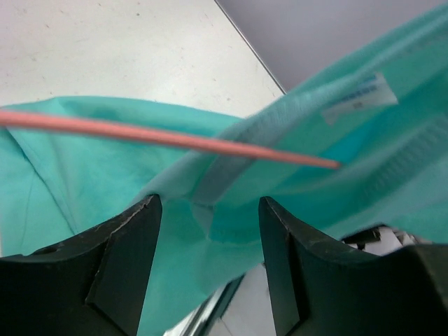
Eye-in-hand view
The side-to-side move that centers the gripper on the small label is 0.065 m to the right.
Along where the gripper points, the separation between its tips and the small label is 0.009 m.
